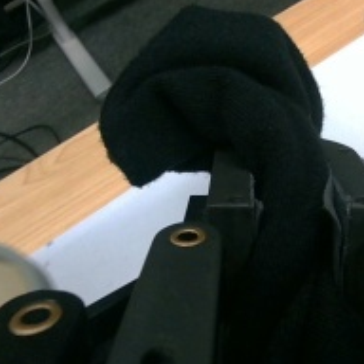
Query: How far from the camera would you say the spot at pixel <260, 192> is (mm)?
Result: 96 mm.
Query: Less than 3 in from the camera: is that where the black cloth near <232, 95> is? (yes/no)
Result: No.
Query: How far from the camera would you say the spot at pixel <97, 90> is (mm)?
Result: 1403 mm.
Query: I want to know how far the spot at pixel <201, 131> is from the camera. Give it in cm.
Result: 11 cm.
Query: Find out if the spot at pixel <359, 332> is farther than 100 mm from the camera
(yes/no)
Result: No.
